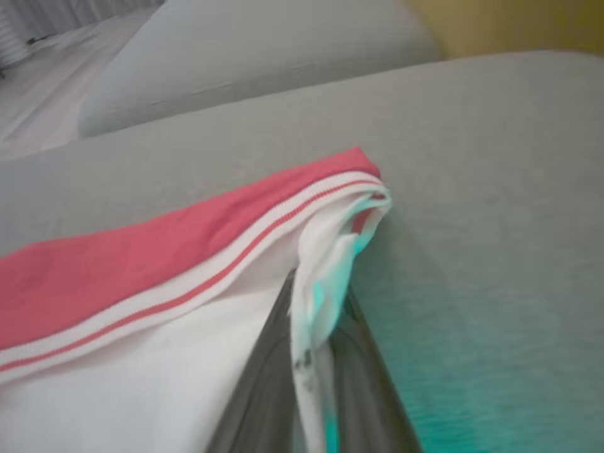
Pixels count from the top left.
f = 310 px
Not the pixel distance, the real one: how far is the spot at pixel (x=10, y=298) from the spot at pixel (x=457, y=43)?
Answer:
539 millimeters
Give me the range from the camera to the spot at pixel (x=457, y=43).
Answer:
435 millimeters
How far into the scene is the spot at pixel (x=63, y=158), counting from the camera?
Answer:
248 millimeters
Depth to the spot at pixel (x=228, y=92), please.
Answer:
426 millimeters
Checking: how far is the spot at pixel (x=102, y=387) from my camera right now?
Answer:
105 millimeters
Of the spot at pixel (x=366, y=369) and the spot at pixel (x=430, y=77), which has the smaller depth?
Answer:
the spot at pixel (x=366, y=369)
The spot at pixel (x=10, y=298) is how far from the camera?
Answer:
141 millimeters
What distance separates the spot at pixel (x=366, y=369) from the spot at pixel (x=430, y=77)?
Answer:
249 millimeters
